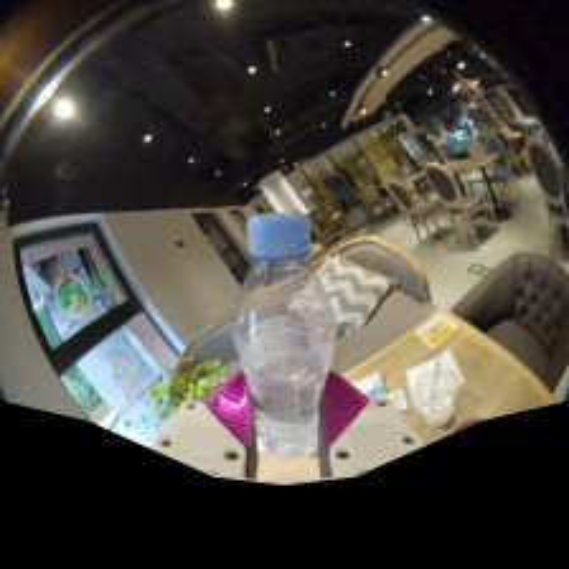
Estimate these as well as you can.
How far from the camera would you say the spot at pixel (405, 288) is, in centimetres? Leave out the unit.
107.4
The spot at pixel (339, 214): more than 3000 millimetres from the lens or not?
yes
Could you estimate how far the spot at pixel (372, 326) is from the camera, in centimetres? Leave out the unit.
107.0
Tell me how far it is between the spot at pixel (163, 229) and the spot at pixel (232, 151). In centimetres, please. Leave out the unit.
227.4
